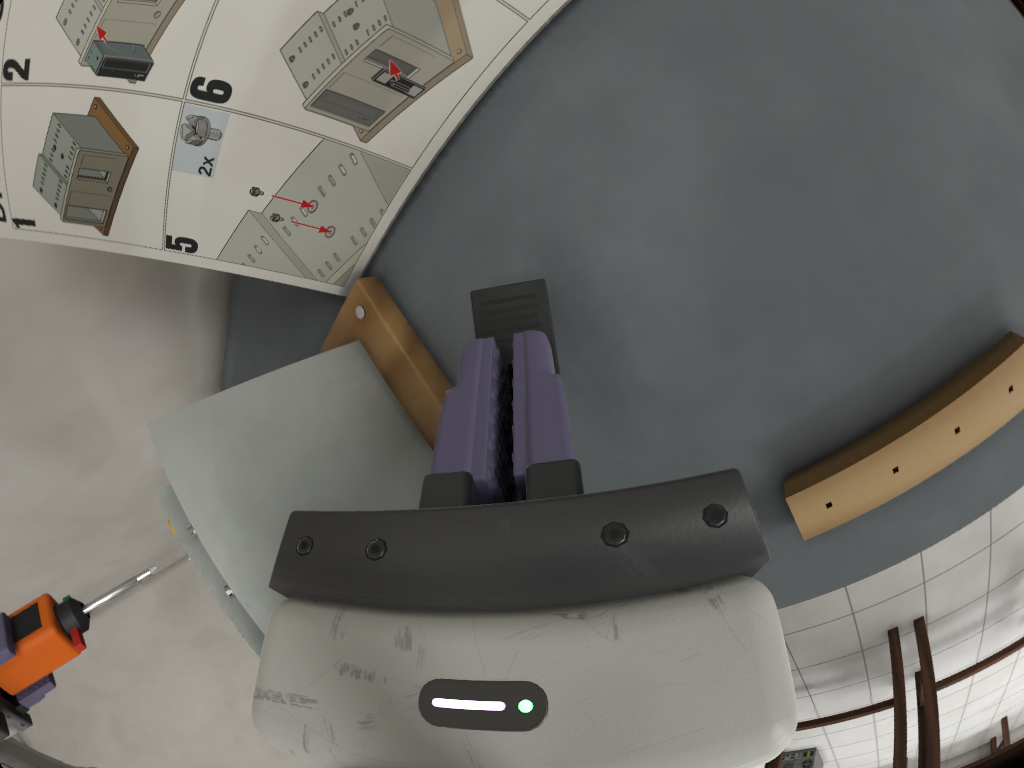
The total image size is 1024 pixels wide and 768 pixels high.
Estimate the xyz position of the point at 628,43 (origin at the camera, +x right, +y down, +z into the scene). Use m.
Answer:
(0.050, -0.147, 0.114)

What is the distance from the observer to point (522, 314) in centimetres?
14.8

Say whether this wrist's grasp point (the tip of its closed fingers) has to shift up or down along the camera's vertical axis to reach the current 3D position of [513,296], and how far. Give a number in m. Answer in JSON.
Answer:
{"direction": "up", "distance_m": 0.032}

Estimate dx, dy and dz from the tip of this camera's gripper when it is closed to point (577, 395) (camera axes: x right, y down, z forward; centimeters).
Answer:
(3.2, 0.8, 5.9)

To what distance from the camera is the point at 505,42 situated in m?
0.129

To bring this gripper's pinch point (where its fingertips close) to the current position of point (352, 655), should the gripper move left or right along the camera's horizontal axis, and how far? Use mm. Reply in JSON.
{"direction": "left", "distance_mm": 27}

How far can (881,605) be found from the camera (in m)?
0.741

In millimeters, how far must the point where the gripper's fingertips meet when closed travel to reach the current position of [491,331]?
27

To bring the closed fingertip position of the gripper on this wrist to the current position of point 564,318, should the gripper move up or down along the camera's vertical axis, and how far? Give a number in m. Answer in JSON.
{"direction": "up", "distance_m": 0.029}

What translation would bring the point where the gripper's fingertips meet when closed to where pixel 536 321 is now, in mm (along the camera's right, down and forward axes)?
(9, -22, 15)

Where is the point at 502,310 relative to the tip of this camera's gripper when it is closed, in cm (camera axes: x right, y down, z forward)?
(-0.5, -2.7, 1.7)

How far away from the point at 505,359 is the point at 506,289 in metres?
0.028

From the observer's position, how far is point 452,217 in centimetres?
19.3

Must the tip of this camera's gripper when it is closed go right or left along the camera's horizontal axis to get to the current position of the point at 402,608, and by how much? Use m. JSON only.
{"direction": "left", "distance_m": 0.020}

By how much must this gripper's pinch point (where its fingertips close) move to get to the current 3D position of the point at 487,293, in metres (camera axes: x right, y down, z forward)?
(-0.011, -0.034, 0.019)

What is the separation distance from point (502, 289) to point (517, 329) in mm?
17

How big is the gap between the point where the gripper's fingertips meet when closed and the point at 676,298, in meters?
0.078

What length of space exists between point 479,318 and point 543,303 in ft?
0.085

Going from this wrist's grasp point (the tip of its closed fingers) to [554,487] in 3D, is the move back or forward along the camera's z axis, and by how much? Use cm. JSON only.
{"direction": "back", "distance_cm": 5.8}

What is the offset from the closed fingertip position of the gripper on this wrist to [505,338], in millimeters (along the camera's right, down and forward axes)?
(-3, -16, 17)
